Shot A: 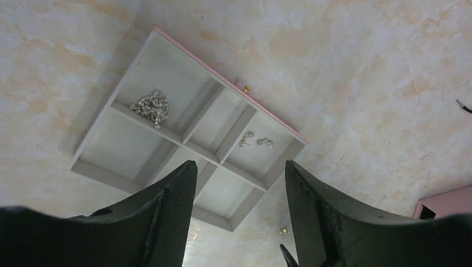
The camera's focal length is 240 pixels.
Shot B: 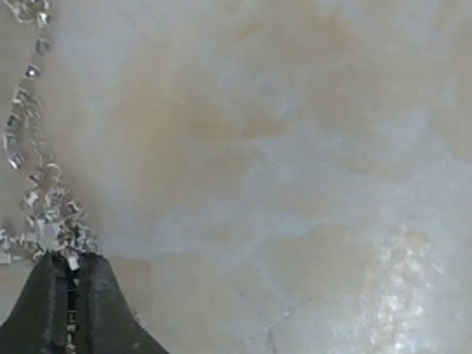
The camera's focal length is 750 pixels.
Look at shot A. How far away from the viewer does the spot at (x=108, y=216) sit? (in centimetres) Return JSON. {"value_cm": 6.4}
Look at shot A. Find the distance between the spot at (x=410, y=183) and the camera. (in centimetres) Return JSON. {"value_cm": 45.4}
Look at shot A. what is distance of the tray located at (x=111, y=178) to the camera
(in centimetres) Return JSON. {"value_cm": 26.6}
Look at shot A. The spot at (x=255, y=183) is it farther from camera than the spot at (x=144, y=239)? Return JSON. {"value": true}
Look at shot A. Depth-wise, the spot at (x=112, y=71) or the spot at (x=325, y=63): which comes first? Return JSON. {"value": "spot at (x=112, y=71)"}
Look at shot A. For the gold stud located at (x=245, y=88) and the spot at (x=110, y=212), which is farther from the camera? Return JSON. {"value": "gold stud located at (x=245, y=88)"}
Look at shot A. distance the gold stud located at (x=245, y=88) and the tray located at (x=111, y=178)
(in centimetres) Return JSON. {"value_cm": 18.1}
